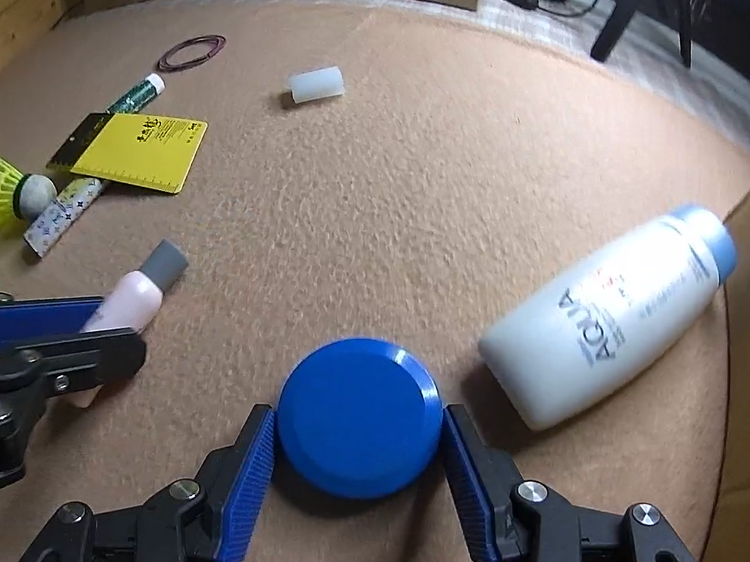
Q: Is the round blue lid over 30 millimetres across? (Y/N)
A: Y.
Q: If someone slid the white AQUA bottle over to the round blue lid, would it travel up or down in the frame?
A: Down.
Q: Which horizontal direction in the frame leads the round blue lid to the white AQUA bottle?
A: Right.
